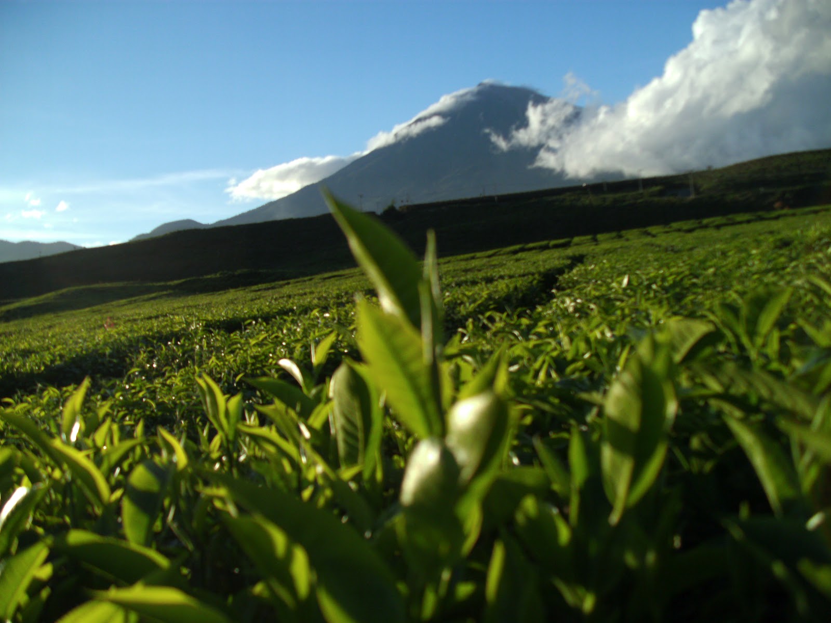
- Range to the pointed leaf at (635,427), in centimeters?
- Approximately 23.2 centimeters.
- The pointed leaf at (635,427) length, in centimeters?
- Roughly 6.5 centimeters at its longest.
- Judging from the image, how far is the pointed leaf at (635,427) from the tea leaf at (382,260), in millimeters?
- It's about 105 millimeters.
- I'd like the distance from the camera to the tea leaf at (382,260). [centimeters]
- Approximately 21.1 centimeters.
